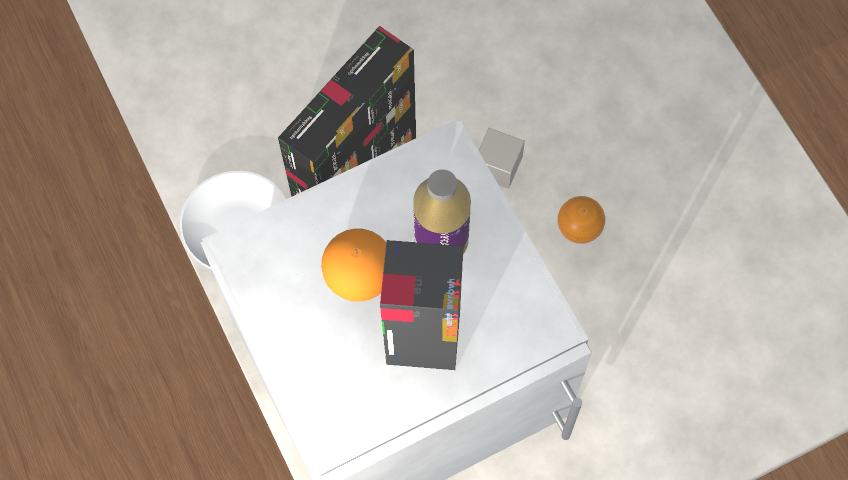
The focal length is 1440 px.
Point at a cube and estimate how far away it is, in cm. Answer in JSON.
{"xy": [502, 155], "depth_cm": 189.4}
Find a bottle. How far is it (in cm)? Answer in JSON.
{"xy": [442, 210], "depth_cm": 148.6}
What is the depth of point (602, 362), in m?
1.84
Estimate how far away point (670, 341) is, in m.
1.85
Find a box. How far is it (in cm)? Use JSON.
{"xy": [421, 304], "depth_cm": 137.2}
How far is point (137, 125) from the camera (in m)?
1.97
